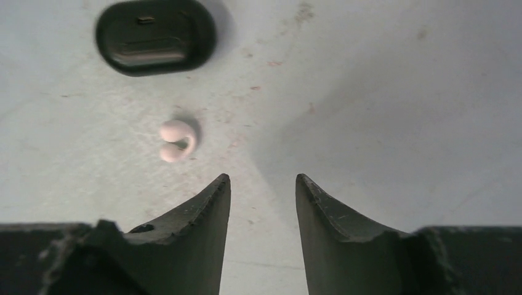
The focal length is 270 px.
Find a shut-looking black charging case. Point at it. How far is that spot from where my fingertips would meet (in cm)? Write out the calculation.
Where the fingertips would meet: at (261, 179), depth: about 14.9 cm
Shut-looking black charging case: at (154, 33), depth: about 13.8 cm
Forward = object depth - fingertip depth = 13.8 - 14.9 = -1.1 cm
Right of the fingertips: about -5.6 cm
Down from the fingertips: about -7.8 cm
Straight-line distance = sqrt(forward^2 + right^2 + down^2) = sqrt((-1.1)^2 + (-5.6)^2 + (-7.8)^2) = 9.7 cm
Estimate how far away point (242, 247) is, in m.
0.19
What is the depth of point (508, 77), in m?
0.16
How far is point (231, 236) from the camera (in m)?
0.19
